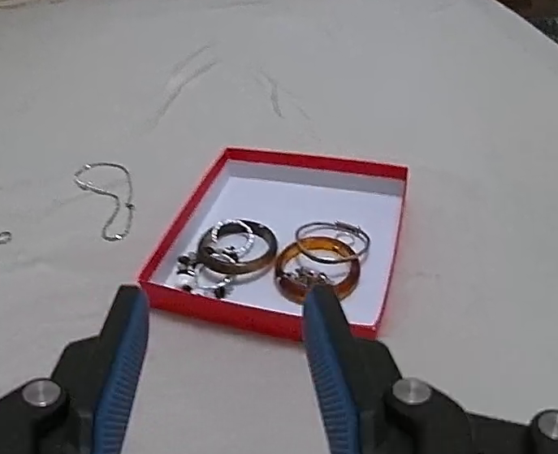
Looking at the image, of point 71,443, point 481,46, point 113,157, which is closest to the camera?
point 71,443

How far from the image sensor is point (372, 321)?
1.282ft

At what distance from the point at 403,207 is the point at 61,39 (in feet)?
2.889

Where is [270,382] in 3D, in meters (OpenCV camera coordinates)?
(-0.005, 0.118, 0.363)

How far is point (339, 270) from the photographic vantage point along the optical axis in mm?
431

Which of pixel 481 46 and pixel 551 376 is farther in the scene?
pixel 481 46

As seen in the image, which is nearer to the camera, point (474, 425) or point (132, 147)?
point (474, 425)

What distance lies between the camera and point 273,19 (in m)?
0.947

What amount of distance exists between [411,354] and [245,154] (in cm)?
27.5

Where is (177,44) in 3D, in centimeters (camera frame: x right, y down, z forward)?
(-18.8, -34.1, 87.6)

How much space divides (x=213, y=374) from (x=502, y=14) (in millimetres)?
970

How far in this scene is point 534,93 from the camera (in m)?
0.668

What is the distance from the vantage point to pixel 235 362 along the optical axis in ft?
1.235

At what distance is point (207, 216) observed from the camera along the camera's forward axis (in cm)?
50.4

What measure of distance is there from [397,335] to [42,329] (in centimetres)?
30.1

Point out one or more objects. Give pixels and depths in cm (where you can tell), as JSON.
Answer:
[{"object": "small ring", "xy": [2, 236]}, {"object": "amber bangle", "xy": [317, 252]}, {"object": "red box", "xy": [183, 299], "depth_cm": 39.6}, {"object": "dark bangle", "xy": [267, 245]}, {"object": "silver chain", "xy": [112, 201]}]

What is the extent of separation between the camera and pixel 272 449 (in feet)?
1.054

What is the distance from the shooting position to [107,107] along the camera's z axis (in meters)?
0.704
